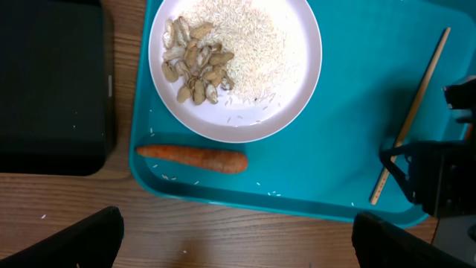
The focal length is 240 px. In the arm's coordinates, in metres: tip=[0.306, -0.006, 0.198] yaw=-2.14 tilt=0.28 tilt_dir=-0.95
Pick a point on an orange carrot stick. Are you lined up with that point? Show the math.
Orange carrot stick: at (217, 160)
Spot straight below the gripper: (220, 132)
Error right in the image ≈ -0.004 m
Error up in the image ≈ -0.030 m
Image right, in the arm's axes = (cos(yaw), sin(yaw)) = (cos(-2.14), sin(-2.14)) = (-0.539, -0.842)
Image up, in the arm's axes = (-sin(yaw), cos(yaw)) = (0.842, -0.539)
Move = error right × image right + error up × image up = -0.004 × (-0.539, -0.842) + (-0.030) × (0.842, -0.539) = (-0.023, 0.020) m
Goal = tip + move = (0.306, -0.006) + (-0.023, 0.020) = (0.283, 0.014) m
Length of the move = √((-0.023)² + 0.020²) = 0.030 m
Lined up (within 0.02 m)? 0.030 ≥ 0.02, so no
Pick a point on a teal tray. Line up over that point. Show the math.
Teal tray: at (316, 166)
Spot straight below the gripper: (220, 132)
Error right in the image ≈ 0.124 m
Error up in the image ≈ -0.050 m
Image right, in the arm's axes = (cos(yaw), sin(yaw)) = (cos(-2.14), sin(-2.14)) = (-0.539, -0.842)
Image up, in the arm's axes = (-sin(yaw), cos(yaw)) = (0.842, -0.539)
Move = error right × image right + error up × image up = 0.124 × (-0.539, -0.842) + (-0.050) × (0.842, -0.539) = (-0.109, -0.077) m
Goal = tip + move = (0.306, -0.006) + (-0.109, -0.077) = (0.197, -0.083) m
Length of the move = √((-0.109)² + (-0.077)²) = 0.133 m
Lined up to begin with (within 0.02 m)? 0.133 ≥ 0.02, so no
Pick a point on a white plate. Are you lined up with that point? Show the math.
White plate: at (236, 123)
Spot straight below the gripper: (220, 132)
Error right in the image ≈ 0.019 m
Error up in the image ≈ 0.009 m
Image right, in the arm's axes = (cos(yaw), sin(yaw)) = (cos(-2.14), sin(-2.14)) = (-0.539, -0.842)
Image up, in the arm's axes = (-sin(yaw), cos(yaw)) = (0.842, -0.539)
Move = error right × image right + error up × image up = 0.019 × (-0.539, -0.842) + 0.009 × (0.842, -0.539) = (-0.003, -0.021) m
Goal = tip + move = (0.306, -0.006) + (-0.003, -0.021) = (0.303, -0.027) m
Length of the move = √((-0.003)² + (-0.021)²) = 0.021 m
Lined up (within 0.02 m)? 0.021 ≥ 0.02, so no
